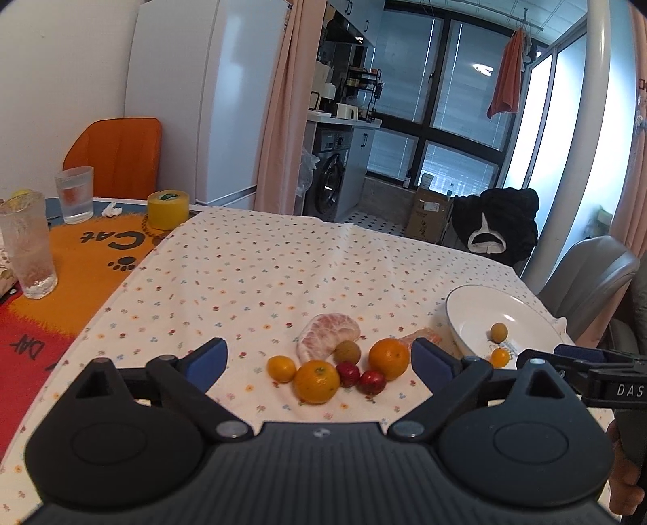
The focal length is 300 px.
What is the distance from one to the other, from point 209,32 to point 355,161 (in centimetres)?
182.3

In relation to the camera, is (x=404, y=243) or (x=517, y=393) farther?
(x=404, y=243)

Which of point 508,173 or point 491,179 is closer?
point 508,173

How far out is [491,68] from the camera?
76.74 inches

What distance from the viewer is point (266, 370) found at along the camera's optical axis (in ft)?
0.889

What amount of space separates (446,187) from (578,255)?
185.0cm

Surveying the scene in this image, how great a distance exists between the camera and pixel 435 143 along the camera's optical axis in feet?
8.252

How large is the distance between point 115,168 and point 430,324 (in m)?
1.126

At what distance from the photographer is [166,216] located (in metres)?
0.467

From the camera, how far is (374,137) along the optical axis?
8.939 ft

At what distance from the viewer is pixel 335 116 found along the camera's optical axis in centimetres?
187.4

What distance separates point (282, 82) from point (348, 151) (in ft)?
3.671

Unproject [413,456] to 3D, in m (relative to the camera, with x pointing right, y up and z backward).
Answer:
(0.019, -0.037, -0.050)

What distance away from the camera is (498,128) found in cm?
217.4

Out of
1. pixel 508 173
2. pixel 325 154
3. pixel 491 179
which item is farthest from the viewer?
pixel 491 179

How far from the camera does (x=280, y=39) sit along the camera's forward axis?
0.956 m

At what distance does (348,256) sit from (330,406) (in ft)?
0.970

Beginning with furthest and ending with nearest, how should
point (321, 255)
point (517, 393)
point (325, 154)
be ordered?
point (325, 154)
point (321, 255)
point (517, 393)

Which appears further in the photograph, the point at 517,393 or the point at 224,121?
the point at 224,121

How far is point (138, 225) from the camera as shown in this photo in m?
0.473

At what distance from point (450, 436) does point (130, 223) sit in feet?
1.914

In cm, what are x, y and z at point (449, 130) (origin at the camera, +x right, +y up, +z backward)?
(119.4, 130.3, -240.2)

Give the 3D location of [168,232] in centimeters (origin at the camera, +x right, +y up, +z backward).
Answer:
(-26.3, 6.5, -47.1)
